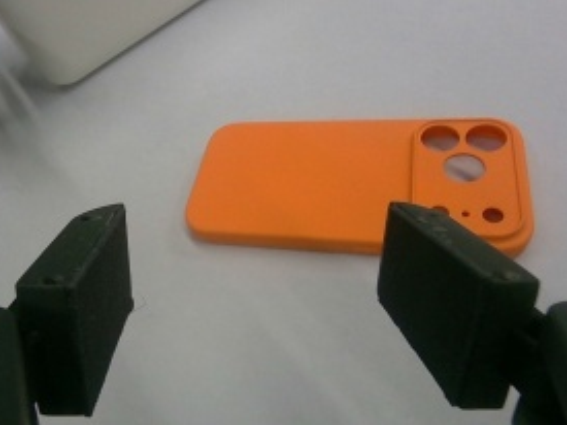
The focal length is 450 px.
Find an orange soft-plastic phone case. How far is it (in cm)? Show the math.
Location: (299, 182)
Edge pixels: (197, 183), (529, 188)
Size in the image = sqrt((529 - 197)^2 + (188 - 183)^2) = 332 px
Actual size ≈ 15.0 cm
Distance from the camera = focal length * actual size / size in the image = 450 * 15.0 / 332 = 20.3 cm
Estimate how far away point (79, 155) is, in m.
0.291
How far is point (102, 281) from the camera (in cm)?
8.8
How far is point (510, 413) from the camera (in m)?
0.153
